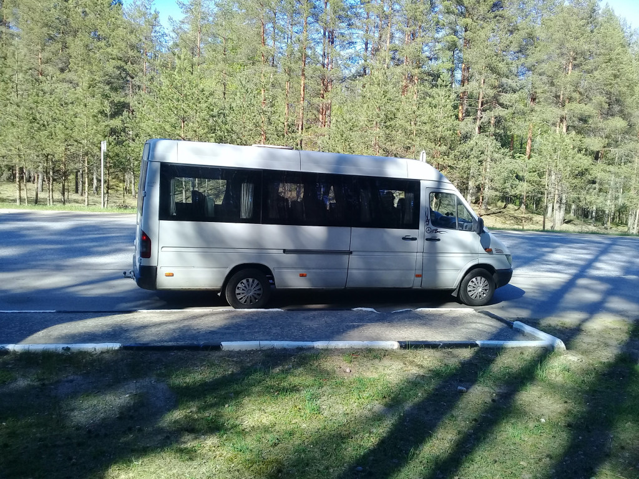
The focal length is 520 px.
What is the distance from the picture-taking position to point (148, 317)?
6.91 meters

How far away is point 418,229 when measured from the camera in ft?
28.5

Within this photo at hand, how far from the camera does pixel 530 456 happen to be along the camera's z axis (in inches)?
149

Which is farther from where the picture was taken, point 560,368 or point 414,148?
point 414,148

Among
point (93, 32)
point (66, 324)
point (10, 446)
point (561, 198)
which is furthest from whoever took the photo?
point (93, 32)

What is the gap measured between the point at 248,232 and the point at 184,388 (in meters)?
3.67

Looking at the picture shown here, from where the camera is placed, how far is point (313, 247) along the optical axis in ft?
27.0

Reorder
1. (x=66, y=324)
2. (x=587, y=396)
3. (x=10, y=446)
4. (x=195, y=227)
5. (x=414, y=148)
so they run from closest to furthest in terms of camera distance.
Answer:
(x=10, y=446) < (x=587, y=396) < (x=66, y=324) < (x=195, y=227) < (x=414, y=148)

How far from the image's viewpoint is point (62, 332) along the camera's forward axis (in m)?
5.93

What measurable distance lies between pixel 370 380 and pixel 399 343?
3.70 feet

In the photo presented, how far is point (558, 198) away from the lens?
1586 inches

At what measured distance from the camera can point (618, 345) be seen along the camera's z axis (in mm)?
6715

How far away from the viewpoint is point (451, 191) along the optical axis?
29.2 feet

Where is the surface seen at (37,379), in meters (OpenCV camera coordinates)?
(-2.50, 1.24, 4.58)

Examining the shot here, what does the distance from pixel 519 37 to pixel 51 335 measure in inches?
1733

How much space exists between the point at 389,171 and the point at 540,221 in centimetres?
4375

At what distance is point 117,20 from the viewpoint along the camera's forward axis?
158 ft

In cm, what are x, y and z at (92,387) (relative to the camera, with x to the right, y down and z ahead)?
(-198, 128, 450)

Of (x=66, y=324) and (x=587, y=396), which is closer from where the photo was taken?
(x=587, y=396)

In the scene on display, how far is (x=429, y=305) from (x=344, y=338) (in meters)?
3.40

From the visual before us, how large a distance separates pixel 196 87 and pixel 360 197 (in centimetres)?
2295

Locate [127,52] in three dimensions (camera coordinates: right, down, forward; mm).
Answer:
(-17807, -17401, 47969)
